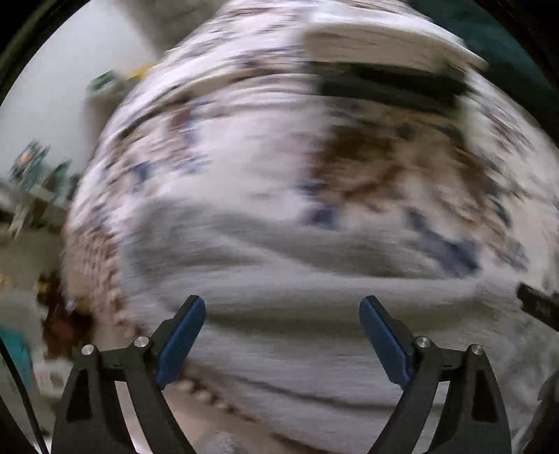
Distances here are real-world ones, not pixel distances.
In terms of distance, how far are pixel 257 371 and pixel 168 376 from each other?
0.228 meters

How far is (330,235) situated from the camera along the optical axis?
28.9cm

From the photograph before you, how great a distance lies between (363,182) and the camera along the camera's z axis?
297mm

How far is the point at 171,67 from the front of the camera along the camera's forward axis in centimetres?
64.4

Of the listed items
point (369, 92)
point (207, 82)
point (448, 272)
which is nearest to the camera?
point (448, 272)

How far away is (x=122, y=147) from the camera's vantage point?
488 mm

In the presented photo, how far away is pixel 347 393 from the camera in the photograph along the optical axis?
216 mm

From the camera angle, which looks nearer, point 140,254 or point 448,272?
point 448,272

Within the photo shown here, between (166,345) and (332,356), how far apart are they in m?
0.236

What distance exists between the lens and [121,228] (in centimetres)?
37.1

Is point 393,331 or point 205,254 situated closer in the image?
point 393,331

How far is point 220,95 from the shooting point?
443 millimetres

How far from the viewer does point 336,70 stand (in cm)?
31.9

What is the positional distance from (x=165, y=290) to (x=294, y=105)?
42.0 cm

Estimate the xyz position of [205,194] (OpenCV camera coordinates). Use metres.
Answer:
(-0.132, -0.075, 0.361)

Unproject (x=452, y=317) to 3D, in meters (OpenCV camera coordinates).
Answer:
(0.254, 0.120, 0.223)

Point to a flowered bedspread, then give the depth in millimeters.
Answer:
(227, 147), 382 millimeters

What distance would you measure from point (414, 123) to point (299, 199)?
271mm
